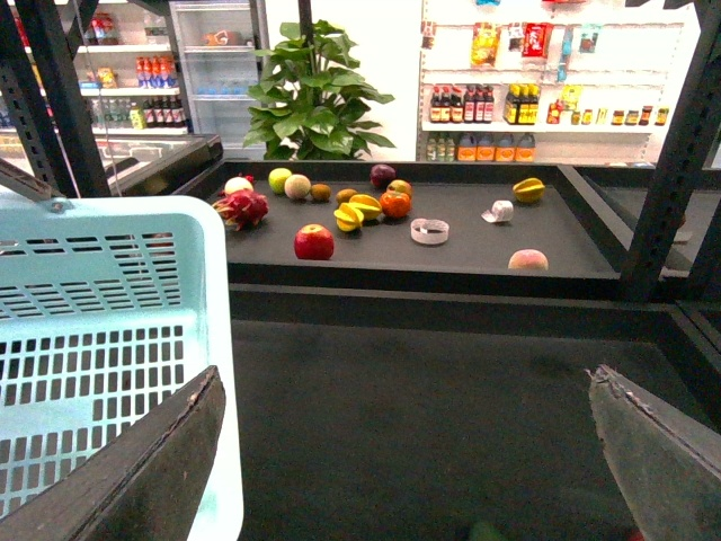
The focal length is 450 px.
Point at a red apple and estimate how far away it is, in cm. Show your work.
Location: (313, 242)
Edge pixels: (293, 241), (334, 241)
Size in the image = 334 - 293 = 41 px
Real size: about 9.5 cm
Depth = focal length * real size / size in the image = 450 * 9.5 / 41 = 104.3 cm
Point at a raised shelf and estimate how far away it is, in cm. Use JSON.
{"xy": [451, 254], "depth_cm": 109.0}
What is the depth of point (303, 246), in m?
1.046
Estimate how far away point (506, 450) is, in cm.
61.6
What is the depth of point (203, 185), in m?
1.417
